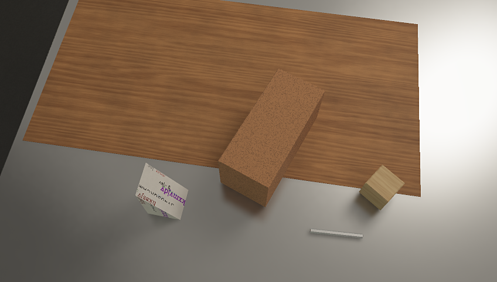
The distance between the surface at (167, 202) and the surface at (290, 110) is 0.187 meters.
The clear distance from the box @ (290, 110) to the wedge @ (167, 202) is 0.043 meters.
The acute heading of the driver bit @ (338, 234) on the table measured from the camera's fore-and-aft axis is 85°.
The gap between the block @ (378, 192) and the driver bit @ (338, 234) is 0.040 meters.
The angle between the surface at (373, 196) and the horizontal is 90°.
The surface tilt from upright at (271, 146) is 90°.
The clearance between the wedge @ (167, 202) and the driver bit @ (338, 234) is 0.162 meters.
